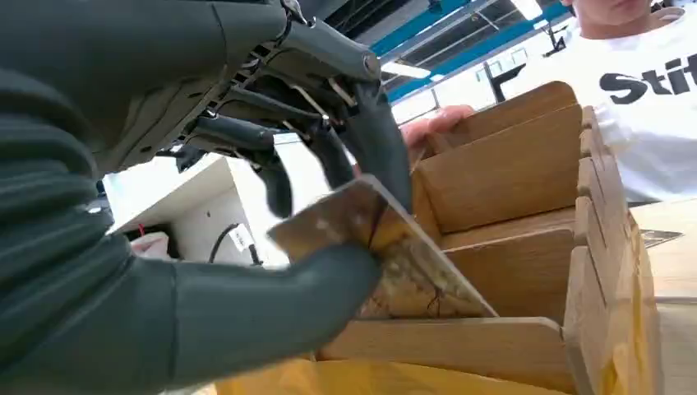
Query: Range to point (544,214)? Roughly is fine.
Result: Estimated at 19 cm.
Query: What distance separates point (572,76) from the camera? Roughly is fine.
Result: 68 cm from the camera.
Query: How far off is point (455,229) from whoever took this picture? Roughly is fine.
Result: About 22 cm from the camera.
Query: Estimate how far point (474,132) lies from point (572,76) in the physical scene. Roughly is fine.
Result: Around 62 cm, point to point.
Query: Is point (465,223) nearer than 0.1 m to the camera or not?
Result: no
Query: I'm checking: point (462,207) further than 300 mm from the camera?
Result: no
